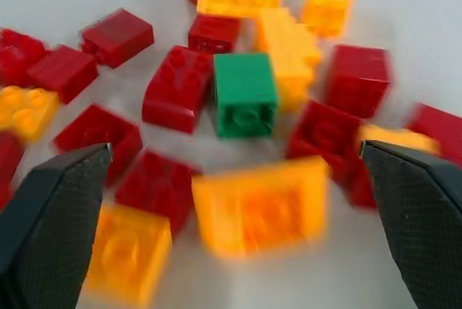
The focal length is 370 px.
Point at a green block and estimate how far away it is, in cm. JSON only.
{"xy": [247, 101], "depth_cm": 16.8}
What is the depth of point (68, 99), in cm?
19.5
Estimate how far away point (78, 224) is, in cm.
7.8
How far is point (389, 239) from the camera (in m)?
0.088
